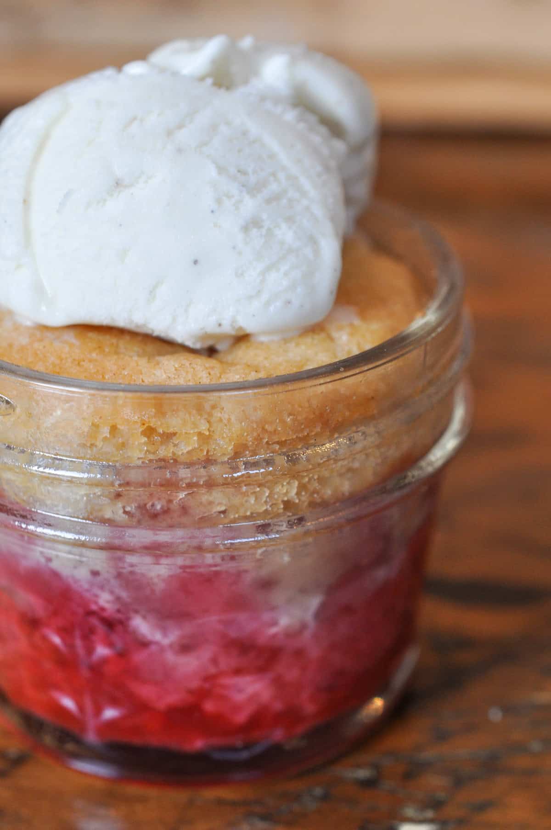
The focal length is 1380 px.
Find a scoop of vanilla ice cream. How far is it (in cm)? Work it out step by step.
Position in the image: (295, 90)
Opposite edges: (172, 42), (375, 144)
Span in pixels = √((375 - 172)² + (144 - 42)²) = 227 px
Physical span ≈ 3.2 cm
Depth = focal length × physical span / span in pixels = 1380 × 3.2 / 227 = 19.5 cm
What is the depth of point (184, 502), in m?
0.173
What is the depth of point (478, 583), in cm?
23.8
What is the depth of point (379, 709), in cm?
21.0
